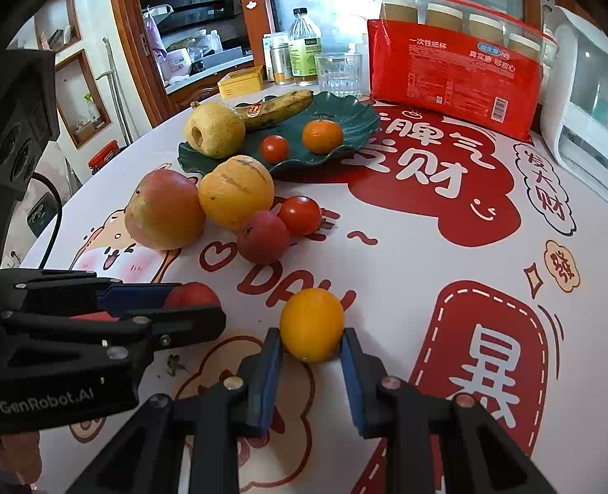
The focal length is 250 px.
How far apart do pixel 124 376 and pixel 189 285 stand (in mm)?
76

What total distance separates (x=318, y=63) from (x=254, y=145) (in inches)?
8.88

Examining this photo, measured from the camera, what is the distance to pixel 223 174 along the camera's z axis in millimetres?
152

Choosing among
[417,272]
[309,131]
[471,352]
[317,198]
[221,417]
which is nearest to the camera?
[221,417]

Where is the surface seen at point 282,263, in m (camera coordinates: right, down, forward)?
(-0.014, 0.010, 0.164)

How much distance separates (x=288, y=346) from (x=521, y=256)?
0.600 feet

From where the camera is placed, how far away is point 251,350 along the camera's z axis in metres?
0.127

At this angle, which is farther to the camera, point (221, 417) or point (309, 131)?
point (309, 131)

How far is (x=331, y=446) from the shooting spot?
0.089m

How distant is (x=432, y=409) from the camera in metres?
0.060

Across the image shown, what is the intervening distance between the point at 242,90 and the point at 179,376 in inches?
23.12

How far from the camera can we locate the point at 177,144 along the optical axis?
0.352m

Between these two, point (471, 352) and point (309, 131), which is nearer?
point (471, 352)

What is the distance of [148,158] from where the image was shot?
13.64 inches

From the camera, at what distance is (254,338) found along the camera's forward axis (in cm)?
13.2

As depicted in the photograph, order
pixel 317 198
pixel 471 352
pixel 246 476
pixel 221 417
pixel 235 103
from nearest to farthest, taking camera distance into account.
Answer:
pixel 221 417 → pixel 246 476 → pixel 471 352 → pixel 317 198 → pixel 235 103

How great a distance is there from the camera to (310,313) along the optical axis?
107 millimetres

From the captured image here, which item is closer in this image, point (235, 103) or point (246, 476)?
point (246, 476)

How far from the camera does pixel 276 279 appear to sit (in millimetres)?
156

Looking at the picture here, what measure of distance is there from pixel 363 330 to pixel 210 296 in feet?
0.277

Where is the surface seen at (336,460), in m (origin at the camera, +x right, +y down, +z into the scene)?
(0.014, 0.098, 0.084)

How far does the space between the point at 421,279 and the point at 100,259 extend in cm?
29.1

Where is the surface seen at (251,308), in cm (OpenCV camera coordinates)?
(-3.1, 3.6, 14.4)
